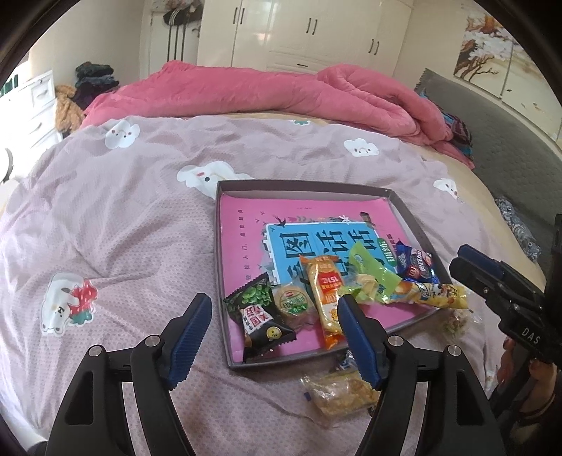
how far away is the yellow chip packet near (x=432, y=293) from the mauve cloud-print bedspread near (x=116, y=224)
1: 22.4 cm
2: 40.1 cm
2
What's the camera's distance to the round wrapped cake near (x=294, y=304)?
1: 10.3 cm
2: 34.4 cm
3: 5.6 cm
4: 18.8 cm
4
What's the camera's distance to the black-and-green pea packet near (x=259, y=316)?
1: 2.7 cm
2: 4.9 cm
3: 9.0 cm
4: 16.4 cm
4
